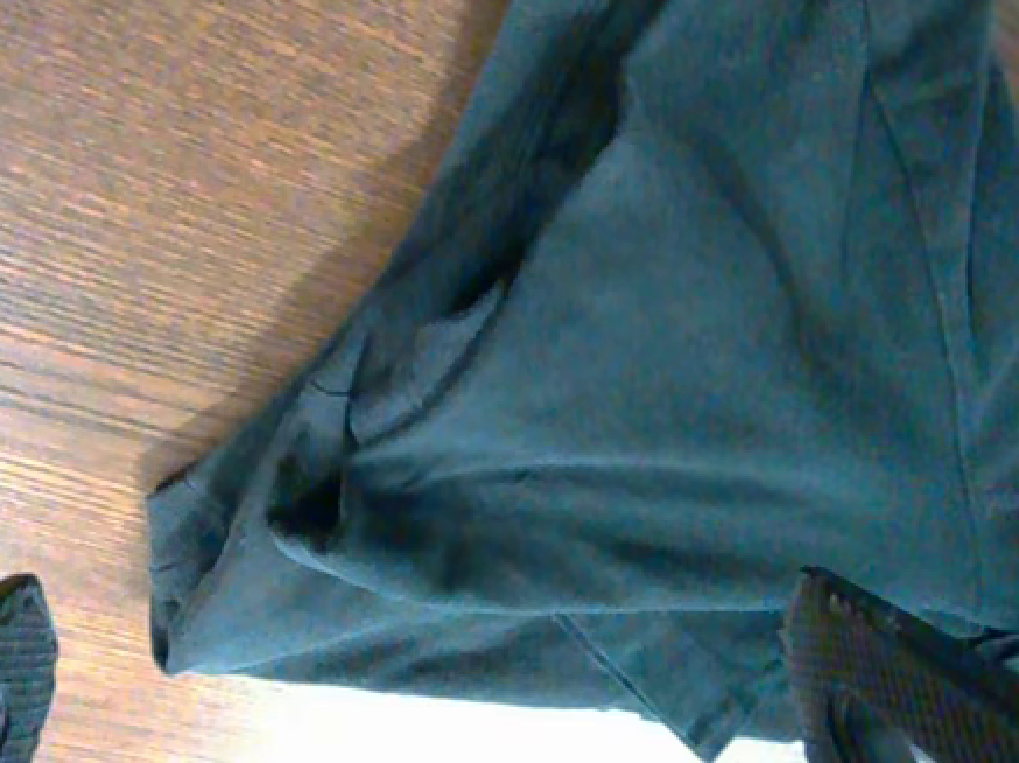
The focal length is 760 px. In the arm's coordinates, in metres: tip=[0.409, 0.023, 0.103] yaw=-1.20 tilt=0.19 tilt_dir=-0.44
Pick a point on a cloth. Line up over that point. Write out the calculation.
Cloth: pixel (752, 344)
Spot straight below the gripper: (365, 355)
Error right in the image ≈ 0.099 m
Error up in the image ≈ 0.002 m
Image right, in the arm's axes = (cos(yaw), sin(yaw)) = (cos(-1.20), sin(-1.20)) = (0.362, -0.932)
Image up, in the arm's axes = (-sin(yaw), cos(yaw)) = (0.932, 0.362)
Move = error right * image right + error up * image up = 0.099 * (0.362, -0.932) + 0.002 * (0.932, 0.362) = (0.038, -0.092) m
Goal = tip + move = (0.409, 0.023) + (0.038, -0.092) = (0.447, -0.069) m
Length of the move = sqrt(0.038^2 + (-0.092)^2) = 0.100 m
Lined up to begin with (within 0.02 m)? 0.100 >= 0.02, so no
